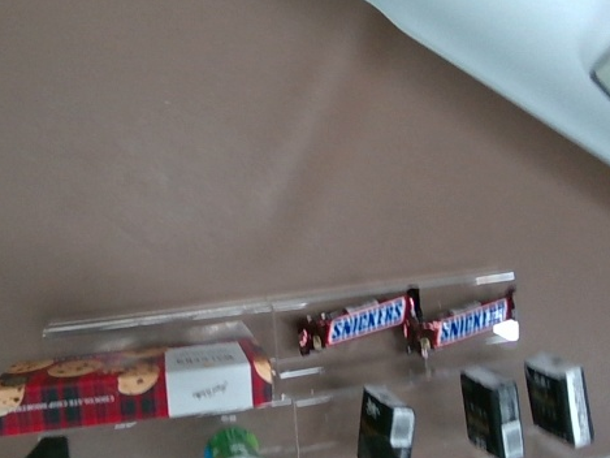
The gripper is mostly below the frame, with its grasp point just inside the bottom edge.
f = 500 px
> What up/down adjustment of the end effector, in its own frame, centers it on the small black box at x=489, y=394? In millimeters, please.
The gripper should go 100 millimeters down.
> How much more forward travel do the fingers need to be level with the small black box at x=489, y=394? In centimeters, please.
Approx. 29.0 centimeters.
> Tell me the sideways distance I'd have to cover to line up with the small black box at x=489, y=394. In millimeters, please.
225 millimeters to the right or so.
